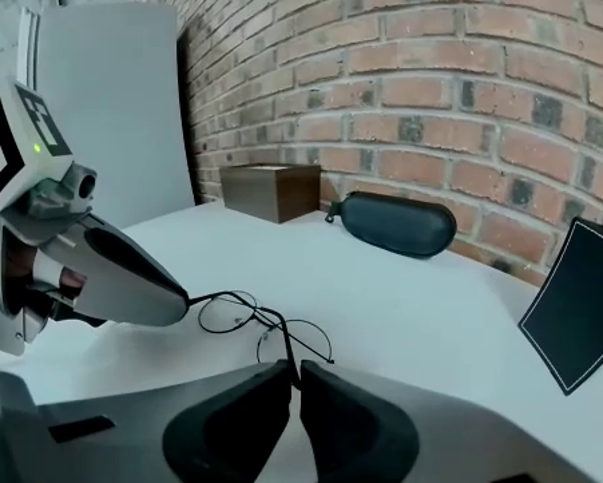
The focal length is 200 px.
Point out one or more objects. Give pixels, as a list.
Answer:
- glasses (227,316)

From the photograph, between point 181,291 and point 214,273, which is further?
point 214,273

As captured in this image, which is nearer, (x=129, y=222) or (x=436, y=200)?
(x=436, y=200)

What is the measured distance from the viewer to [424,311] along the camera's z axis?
170mm

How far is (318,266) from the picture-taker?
9.52 inches

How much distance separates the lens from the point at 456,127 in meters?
0.230

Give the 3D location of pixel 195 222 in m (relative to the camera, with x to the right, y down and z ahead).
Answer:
(-0.224, -0.043, 0.401)

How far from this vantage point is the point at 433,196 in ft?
0.936

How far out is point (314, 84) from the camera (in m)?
0.349

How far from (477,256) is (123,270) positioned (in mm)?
416

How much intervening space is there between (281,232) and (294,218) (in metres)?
0.067

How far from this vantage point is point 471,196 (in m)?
0.246

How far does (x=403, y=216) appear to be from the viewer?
0.240m

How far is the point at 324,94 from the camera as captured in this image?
346 millimetres

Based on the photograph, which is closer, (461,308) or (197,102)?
(461,308)

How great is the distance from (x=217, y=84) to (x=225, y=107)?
9.4 cm

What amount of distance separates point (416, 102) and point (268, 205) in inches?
11.66

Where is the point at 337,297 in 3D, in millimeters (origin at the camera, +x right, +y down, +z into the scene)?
(36, 55, 192)
